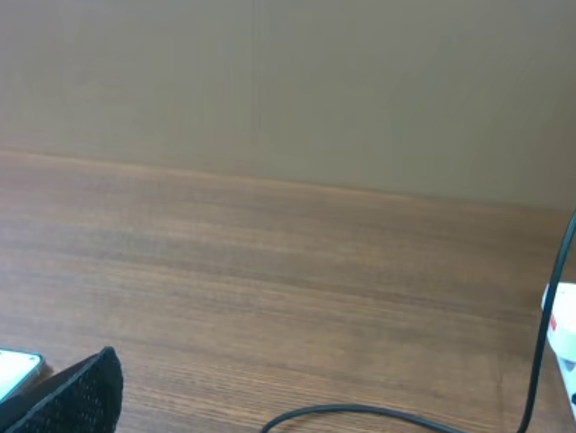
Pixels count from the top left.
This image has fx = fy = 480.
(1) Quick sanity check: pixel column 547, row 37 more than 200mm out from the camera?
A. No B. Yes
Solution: B
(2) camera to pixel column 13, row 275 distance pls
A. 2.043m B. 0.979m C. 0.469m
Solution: C
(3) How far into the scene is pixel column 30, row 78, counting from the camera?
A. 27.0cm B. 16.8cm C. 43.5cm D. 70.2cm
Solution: D
